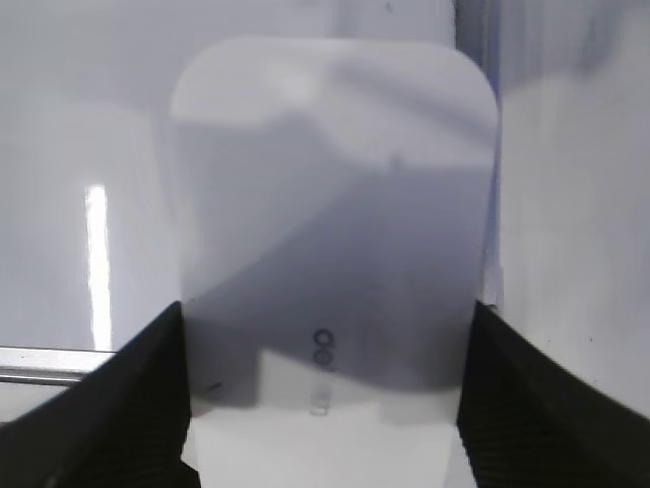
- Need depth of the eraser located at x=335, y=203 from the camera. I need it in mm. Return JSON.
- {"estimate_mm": 96}
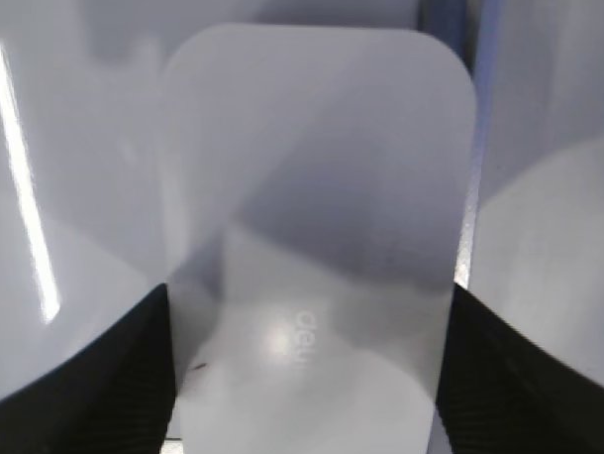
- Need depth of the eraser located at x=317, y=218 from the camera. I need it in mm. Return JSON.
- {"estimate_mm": 97}
